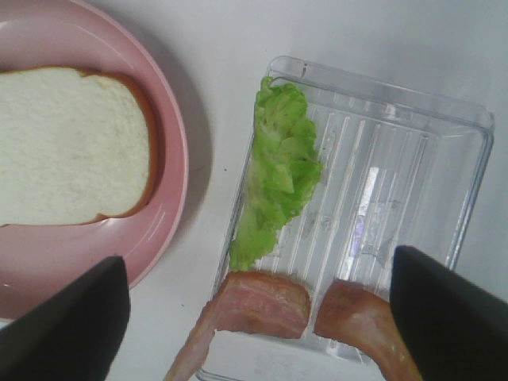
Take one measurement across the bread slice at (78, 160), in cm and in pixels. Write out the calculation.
Physical span ~ 9.5 cm
Opposite edges: (78, 70), (78, 223)
Span in the image = 223 - 70 = 153 px
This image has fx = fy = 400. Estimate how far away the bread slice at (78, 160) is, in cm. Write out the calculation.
Depth = focal length * physical span / span in the image = 400 * 9.5 / 153 = 24.8 cm
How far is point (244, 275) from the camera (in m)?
0.275
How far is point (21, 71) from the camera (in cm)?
24.4
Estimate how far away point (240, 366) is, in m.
0.256
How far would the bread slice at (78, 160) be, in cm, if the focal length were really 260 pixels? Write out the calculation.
Depth = focal length * physical span / span in the image = 260 * 9.5 / 153 = 16.1 cm
